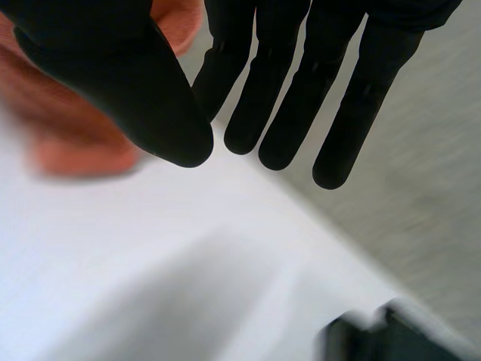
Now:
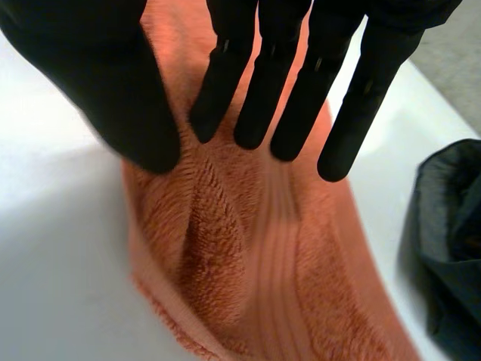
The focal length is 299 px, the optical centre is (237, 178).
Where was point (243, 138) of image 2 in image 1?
moved
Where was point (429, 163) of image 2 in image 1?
[331, 330]
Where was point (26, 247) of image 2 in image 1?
out of view
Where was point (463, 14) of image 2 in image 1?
hidden
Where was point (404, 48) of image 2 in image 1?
on the gripper
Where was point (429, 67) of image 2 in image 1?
[323, 206]
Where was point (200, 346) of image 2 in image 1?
out of view
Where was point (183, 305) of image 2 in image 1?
out of view
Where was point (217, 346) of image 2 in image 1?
out of view
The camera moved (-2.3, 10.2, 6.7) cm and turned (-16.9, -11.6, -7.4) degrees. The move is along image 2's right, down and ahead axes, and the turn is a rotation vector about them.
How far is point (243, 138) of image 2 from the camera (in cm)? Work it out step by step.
In image 1: it moved, so can't triangulate
Estimated depth: about 14.0 cm
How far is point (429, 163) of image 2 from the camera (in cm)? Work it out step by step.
In image 1: (331, 330)
Lens distortion: small
Without the rotation = (331, 330) rotated by (16.9, 11.6, 7.4) degrees = (374, 252)
Disparity in y = 252 - 163 = 89 px
Pixels from centre = 252 - 178 = 74 px
Depth = (focal length * move down - pixels from centre * move ahead) / disparity = (299 * 10.2 - 74 * 6.7) / 89 = (3049.8 - 495.8) / 89 = 2554 / 89 = 28.7 cm
